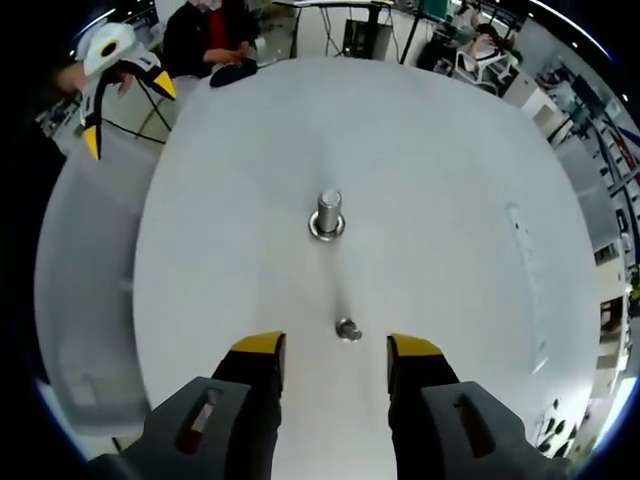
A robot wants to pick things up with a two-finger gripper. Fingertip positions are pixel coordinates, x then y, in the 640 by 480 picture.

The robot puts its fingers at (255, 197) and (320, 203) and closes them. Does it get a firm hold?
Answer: No

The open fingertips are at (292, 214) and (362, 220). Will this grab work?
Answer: Yes

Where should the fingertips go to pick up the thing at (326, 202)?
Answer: [[298, 215], [357, 219]]

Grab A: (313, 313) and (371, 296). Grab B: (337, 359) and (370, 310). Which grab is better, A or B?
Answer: B

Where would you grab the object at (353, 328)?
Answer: [[334, 327], [366, 337]]

